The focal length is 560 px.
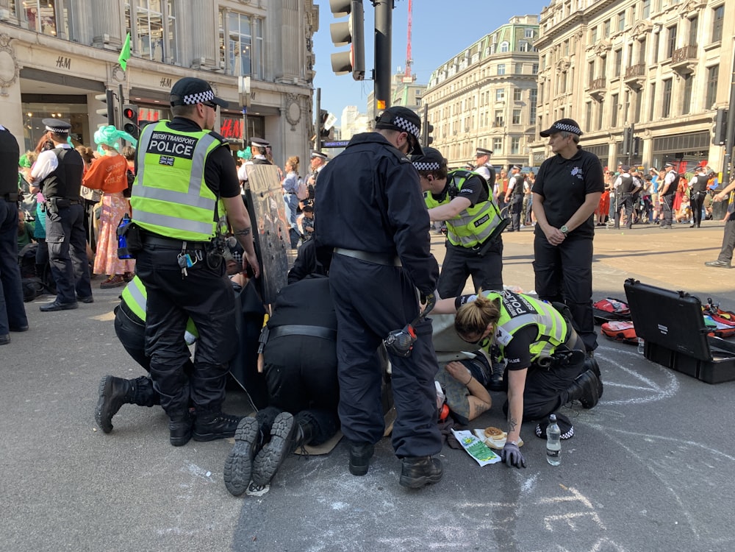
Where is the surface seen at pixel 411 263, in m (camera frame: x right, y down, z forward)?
(0.22, -0.06, 2.77)

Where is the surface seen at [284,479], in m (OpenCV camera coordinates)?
(-0.44, 1.08, 2.96)

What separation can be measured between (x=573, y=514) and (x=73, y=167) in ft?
20.1

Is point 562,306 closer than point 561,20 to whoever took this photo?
Yes

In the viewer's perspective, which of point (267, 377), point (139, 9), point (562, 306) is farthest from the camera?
point (139, 9)

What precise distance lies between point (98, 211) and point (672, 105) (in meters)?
42.9

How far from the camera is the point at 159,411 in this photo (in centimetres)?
383

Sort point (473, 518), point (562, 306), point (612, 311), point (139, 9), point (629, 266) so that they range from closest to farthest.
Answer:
point (473, 518)
point (562, 306)
point (612, 311)
point (629, 266)
point (139, 9)

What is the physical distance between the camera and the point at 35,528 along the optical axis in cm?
251

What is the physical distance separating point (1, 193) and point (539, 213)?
16.7 ft

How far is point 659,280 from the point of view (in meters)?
8.51

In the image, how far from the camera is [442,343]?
4055mm

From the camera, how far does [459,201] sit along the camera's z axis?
4590 mm

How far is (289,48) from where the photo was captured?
2681cm

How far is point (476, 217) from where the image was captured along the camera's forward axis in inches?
188

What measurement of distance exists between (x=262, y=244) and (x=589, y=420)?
2.50m

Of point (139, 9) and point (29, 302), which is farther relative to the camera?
point (139, 9)

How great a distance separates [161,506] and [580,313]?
3652 millimetres

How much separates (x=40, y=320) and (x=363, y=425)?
4751 millimetres

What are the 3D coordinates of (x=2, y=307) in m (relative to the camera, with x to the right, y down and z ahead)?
(-3.40, 0.29, 5.20)

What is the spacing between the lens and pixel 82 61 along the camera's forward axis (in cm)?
1842

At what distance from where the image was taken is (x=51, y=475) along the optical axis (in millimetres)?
2969

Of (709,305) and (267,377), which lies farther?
(709,305)
